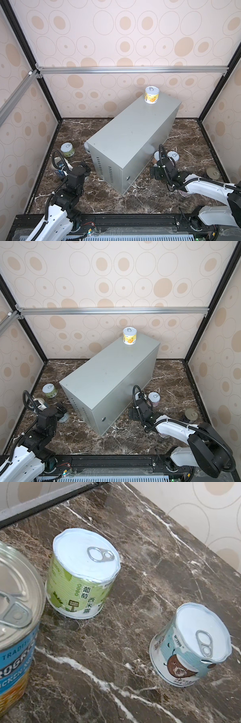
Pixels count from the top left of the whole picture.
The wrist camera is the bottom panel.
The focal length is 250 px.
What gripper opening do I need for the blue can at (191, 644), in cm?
6.5 centimeters.
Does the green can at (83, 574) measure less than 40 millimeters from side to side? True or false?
False.
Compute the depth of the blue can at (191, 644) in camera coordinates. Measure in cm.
26.6 centimeters.
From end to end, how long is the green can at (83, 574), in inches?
3.7 inches.
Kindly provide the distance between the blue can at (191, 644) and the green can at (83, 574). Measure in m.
0.131 meters.
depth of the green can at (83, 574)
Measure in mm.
256 millimeters.
